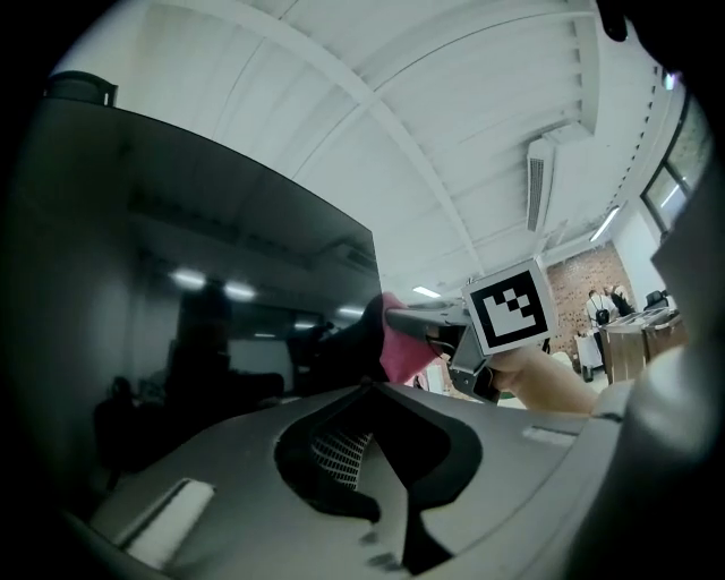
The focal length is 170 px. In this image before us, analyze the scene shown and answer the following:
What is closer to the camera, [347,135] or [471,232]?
[347,135]

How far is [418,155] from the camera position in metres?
1.149

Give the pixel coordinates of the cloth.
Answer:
[400,346]

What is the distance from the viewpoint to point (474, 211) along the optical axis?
5.905 ft

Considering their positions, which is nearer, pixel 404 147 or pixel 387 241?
pixel 404 147

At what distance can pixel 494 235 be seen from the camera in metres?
2.266

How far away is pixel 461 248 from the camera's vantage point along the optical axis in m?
2.620

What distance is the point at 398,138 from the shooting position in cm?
101.0

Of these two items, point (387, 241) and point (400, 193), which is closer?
point (400, 193)

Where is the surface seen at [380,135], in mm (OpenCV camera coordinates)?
(112, -1162, 1008)

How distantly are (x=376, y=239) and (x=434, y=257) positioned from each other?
1215mm

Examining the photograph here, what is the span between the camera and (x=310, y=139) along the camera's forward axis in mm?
981

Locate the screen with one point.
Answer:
[171, 283]

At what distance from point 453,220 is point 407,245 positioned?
2.432 feet

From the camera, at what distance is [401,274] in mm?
3407

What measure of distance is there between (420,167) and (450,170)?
31.3cm

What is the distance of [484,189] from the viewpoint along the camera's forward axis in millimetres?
1480

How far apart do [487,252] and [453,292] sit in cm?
164.6

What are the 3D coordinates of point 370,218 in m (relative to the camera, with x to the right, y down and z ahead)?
(0.070, -0.842, 1.866)
